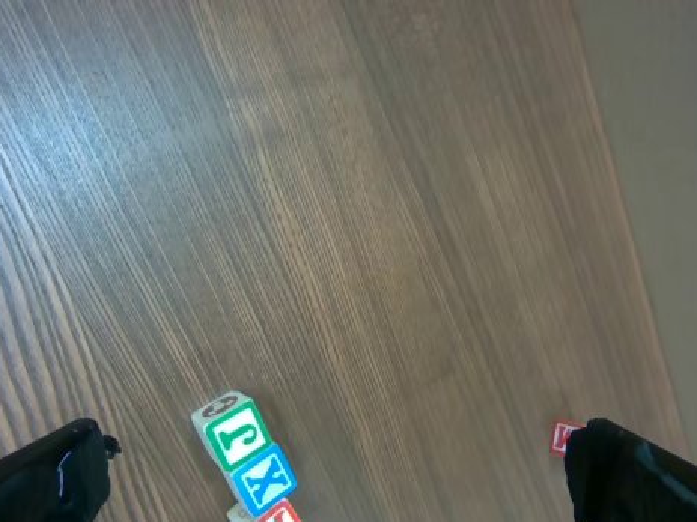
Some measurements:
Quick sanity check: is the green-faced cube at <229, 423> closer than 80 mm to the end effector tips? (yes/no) no
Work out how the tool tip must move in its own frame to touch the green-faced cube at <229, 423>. left by 61 mm; down by 113 mm; forward by 125 mm
